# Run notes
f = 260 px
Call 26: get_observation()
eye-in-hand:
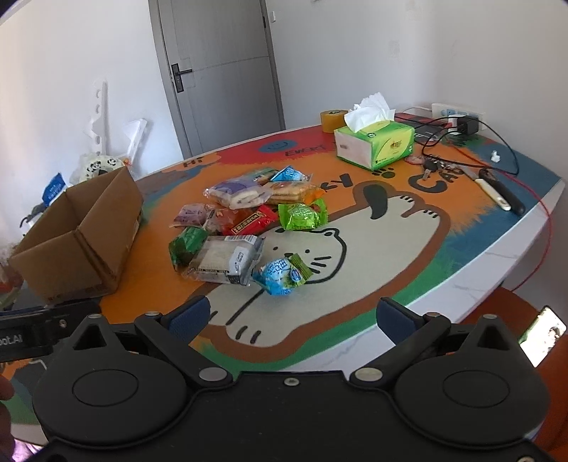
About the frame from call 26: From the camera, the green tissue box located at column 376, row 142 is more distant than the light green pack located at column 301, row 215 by 8.9 centimeters.
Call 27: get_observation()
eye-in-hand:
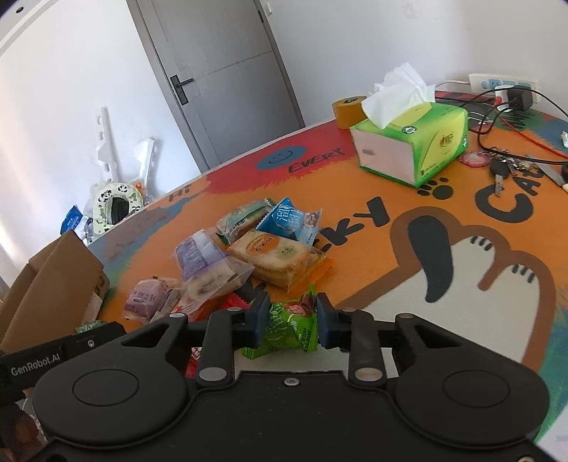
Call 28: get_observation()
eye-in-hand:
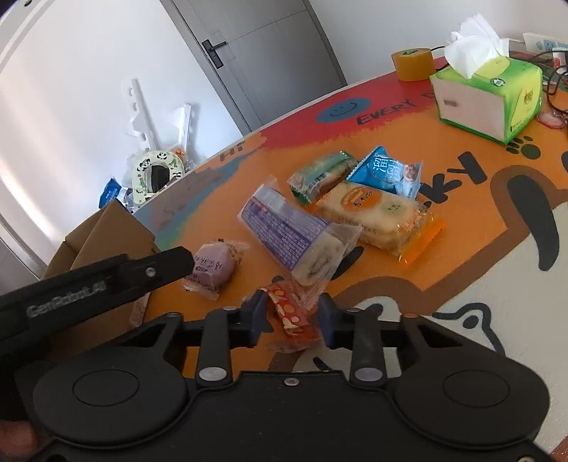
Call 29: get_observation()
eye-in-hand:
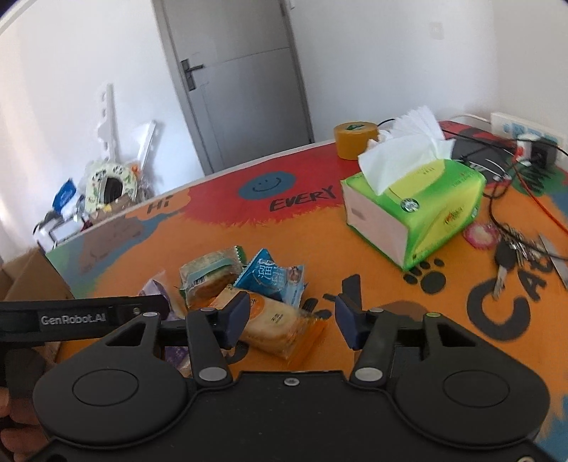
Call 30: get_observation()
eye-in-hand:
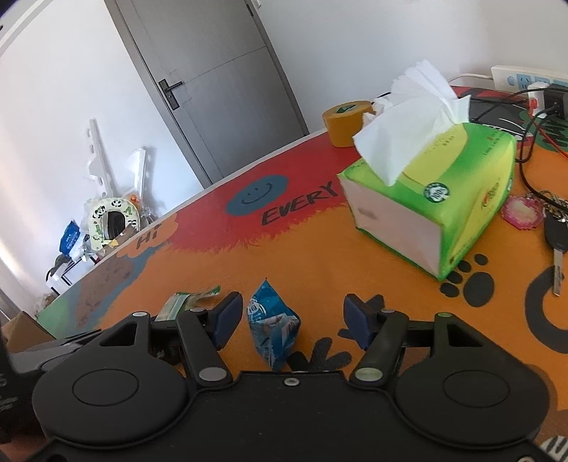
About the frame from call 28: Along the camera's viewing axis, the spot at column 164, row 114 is 157.7 centimeters out.
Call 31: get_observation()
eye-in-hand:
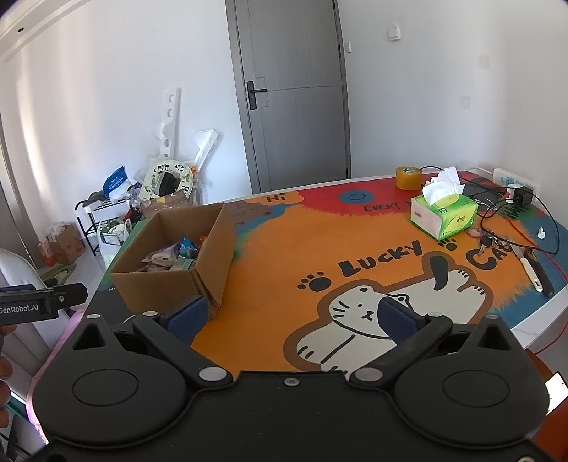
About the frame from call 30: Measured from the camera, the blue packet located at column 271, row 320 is 13.2 centimeters away.
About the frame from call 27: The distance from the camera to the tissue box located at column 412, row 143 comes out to 22.7 centimeters.
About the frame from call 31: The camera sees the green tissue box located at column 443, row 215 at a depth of 44.4 centimeters.
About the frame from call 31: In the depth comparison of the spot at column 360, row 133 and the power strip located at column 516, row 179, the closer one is the power strip located at column 516, row 179.
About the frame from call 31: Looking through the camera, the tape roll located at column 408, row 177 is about 68.2 centimeters away.
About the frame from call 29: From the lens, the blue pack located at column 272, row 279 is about 21.7 centimeters away.
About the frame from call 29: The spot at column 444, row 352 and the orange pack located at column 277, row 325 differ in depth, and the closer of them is the spot at column 444, row 352.
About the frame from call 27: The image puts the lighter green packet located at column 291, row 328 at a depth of 12.7 centimeters.
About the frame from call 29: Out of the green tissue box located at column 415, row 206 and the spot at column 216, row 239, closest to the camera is the green tissue box located at column 415, row 206.
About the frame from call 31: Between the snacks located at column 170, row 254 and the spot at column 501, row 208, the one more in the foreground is the snacks located at column 170, row 254.
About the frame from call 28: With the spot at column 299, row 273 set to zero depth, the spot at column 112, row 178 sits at 154.2 centimeters.
